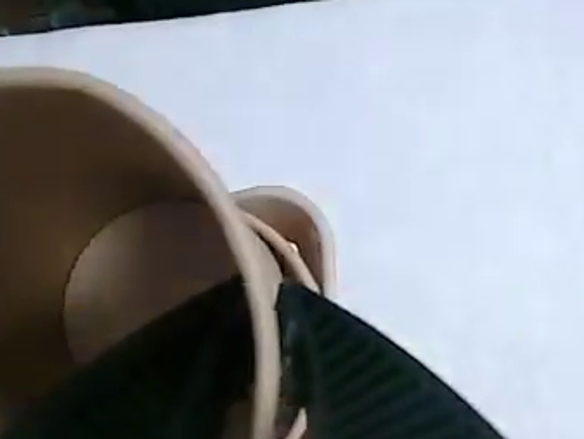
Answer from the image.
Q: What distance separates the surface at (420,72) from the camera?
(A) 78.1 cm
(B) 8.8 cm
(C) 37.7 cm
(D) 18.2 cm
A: C
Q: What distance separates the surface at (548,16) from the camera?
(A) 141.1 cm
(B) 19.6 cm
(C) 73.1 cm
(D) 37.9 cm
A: D
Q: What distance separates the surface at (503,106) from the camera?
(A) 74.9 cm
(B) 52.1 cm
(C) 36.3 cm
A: C
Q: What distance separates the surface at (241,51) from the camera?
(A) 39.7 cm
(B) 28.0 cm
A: A
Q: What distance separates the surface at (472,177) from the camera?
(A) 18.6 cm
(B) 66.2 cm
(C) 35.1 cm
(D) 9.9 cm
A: C
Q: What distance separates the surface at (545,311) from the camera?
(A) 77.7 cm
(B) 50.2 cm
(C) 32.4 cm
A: C
